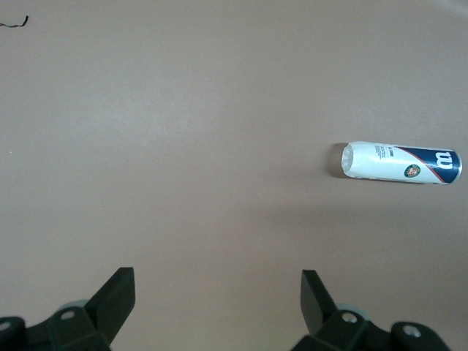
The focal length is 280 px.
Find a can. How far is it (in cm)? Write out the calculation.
Location: (366, 160)
Opposite edges: (400, 180), (403, 146)
Size in the image = √((403 - 400)² + (180 - 146)²) = 34 px
Actual size ≈ 6.9 cm
Distance from the camera = focal length × actual size / size in the image = 280 × 6.9 / 34 = 56.8 cm
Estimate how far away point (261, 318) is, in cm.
66.6
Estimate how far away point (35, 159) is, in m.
0.613
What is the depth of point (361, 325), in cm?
10.1
